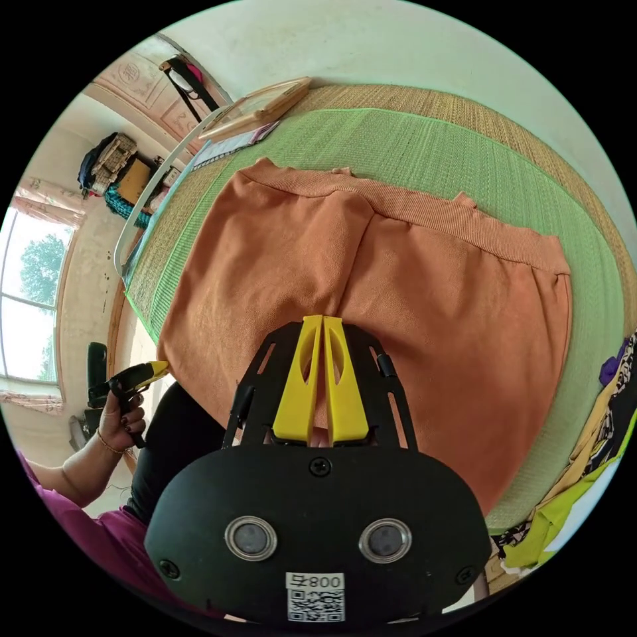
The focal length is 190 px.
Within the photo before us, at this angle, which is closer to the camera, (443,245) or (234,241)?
(443,245)

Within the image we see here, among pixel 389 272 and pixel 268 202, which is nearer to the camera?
pixel 389 272

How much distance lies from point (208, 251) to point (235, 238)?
0.195 feet

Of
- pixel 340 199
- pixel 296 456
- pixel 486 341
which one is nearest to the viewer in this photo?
pixel 296 456

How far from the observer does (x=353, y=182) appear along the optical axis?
8.78 inches

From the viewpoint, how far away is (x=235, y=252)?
256 mm

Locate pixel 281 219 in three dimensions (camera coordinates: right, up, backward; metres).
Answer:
(-0.062, 0.164, -0.262)

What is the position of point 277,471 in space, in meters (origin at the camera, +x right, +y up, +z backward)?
(-0.012, -0.043, -0.043)

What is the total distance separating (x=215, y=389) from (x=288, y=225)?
263 mm

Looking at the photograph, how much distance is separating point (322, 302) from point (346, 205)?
0.12 meters

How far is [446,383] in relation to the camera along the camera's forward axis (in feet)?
0.52

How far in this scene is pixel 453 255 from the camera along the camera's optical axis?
17.6 centimetres

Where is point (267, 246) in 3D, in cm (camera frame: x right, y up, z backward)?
(-7.7, 11.1, -24.9)

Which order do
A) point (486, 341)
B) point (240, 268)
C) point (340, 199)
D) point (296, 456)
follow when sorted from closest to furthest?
point (296, 456)
point (486, 341)
point (340, 199)
point (240, 268)

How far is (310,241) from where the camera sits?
8.79 inches

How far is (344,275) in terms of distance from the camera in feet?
0.65

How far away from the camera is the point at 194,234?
1.232 ft

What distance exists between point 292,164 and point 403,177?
234mm

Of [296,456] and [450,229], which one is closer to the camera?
[296,456]

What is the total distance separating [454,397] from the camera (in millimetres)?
151

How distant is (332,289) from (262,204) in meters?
0.21

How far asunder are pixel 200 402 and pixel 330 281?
0.27 m

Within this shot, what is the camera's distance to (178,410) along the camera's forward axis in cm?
28.7
